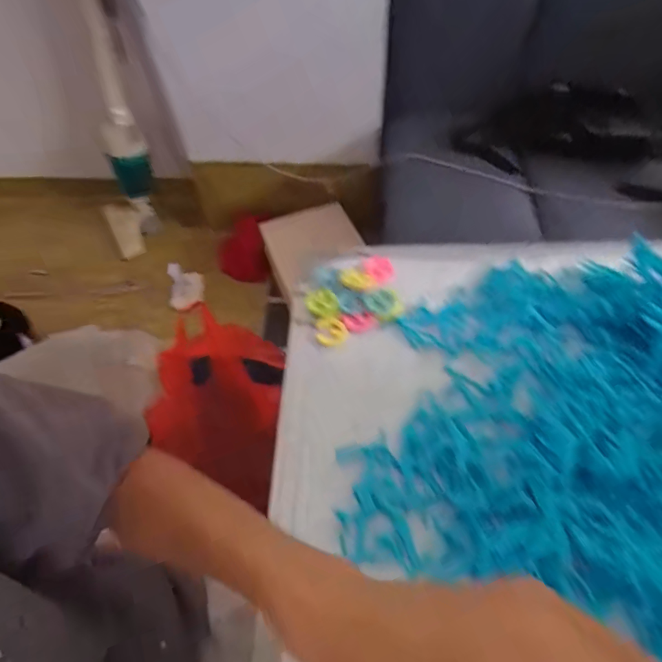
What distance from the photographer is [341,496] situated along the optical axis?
313 millimetres

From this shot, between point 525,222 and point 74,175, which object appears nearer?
point 525,222

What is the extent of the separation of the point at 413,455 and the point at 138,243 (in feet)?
4.440

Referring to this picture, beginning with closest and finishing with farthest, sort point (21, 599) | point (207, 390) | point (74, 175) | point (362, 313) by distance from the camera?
point (21, 599) < point (362, 313) < point (207, 390) < point (74, 175)

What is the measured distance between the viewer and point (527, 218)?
82.2 cm

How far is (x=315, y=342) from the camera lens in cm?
40.1

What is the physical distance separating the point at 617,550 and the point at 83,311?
1.313 metres

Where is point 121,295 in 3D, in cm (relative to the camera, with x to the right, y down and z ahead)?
(-58.7, -9.9, 120.2)

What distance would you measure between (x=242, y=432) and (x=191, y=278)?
58.6 cm

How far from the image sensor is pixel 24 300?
47.74 inches

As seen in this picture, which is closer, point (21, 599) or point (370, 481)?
point (21, 599)

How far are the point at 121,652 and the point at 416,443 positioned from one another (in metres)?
0.275

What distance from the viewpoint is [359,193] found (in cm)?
106.8

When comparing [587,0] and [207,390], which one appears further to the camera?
[587,0]

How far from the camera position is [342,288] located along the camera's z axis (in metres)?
0.422

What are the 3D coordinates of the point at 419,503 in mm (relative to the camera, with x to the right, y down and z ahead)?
(64, 124, 308)

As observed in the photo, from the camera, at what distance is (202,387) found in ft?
2.375

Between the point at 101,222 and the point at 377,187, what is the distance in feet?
3.172

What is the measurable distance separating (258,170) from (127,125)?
0.406 metres

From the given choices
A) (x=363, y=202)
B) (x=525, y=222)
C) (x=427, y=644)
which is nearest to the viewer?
(x=427, y=644)

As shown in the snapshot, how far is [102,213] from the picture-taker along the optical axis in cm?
139.8

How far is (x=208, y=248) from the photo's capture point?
1243 millimetres

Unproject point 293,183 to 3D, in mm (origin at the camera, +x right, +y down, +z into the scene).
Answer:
(-94, -367, 1069)
